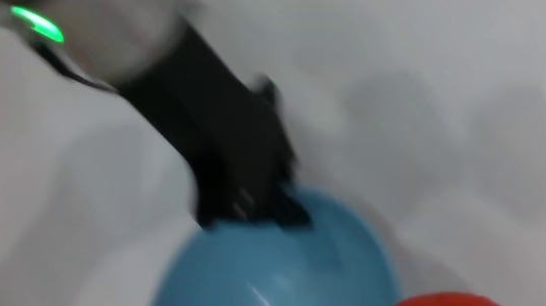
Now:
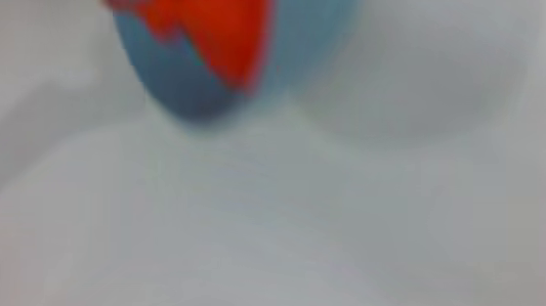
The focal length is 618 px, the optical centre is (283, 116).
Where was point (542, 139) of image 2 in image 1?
out of view
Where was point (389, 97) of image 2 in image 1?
out of view
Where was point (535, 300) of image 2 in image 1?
out of view
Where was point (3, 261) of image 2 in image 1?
[123, 291]
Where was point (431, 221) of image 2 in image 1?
out of view
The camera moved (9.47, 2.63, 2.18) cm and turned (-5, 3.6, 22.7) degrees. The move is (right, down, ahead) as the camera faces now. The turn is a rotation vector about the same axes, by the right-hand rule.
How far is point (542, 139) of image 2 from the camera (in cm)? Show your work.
Match in image 1: out of view, so can't triangulate
Depth ~ 30.5 cm
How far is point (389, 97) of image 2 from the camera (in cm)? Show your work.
Match in image 1: out of view, so can't triangulate
Depth ~ 34.5 cm
